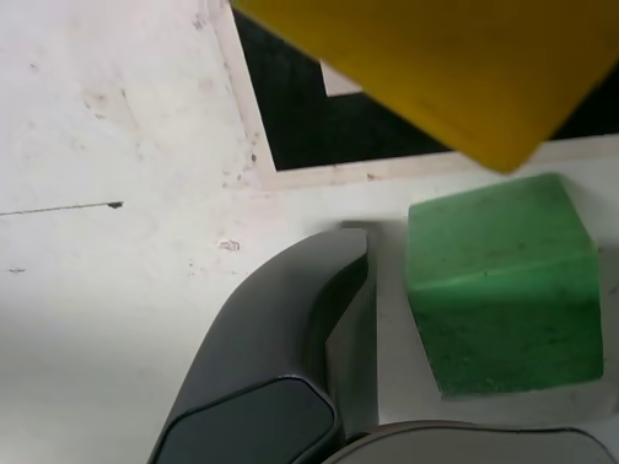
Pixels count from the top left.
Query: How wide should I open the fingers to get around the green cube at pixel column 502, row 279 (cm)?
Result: 3.9 cm
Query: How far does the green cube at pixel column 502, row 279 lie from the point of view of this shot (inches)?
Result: 4.0 in
